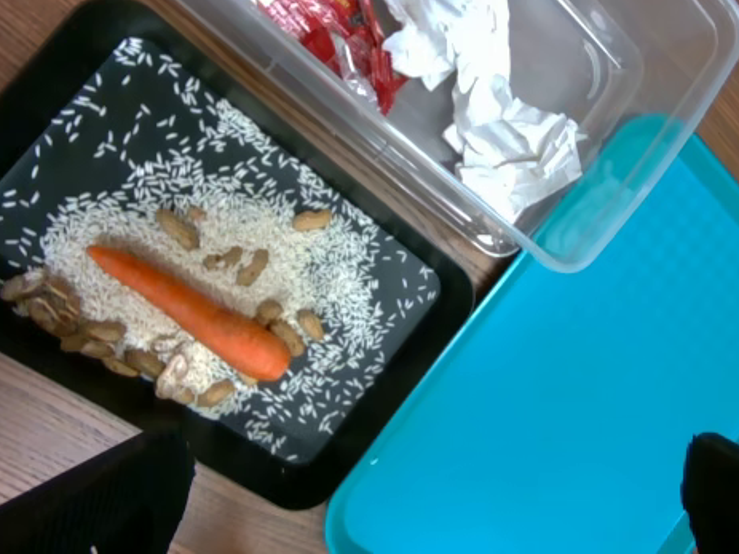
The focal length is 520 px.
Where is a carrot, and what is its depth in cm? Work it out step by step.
Position in the image: (240, 340)
Opposite edges: (95, 245), (284, 371)
Apparent size = √((284 − 95)² + (371 − 245)²) = 227 px
Actual size ≈ 13.0 cm
Distance from the camera = focal length × actual size / apparent size = 520 × 13.0 / 227 = 29.8 cm
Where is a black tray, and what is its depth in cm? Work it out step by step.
Position in the image: (109, 19)
Opposite edges: (80, 393), (296, 133)
Apparent size = √((296 − 80)² + (393 − 133)²) = 338 px
Actual size ≈ 19.6 cm
Distance from the camera = focal length × actual size / apparent size = 520 × 19.6 / 338 = 30.2 cm
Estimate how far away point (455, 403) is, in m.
0.383
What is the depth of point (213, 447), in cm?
32.8
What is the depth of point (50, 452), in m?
0.312
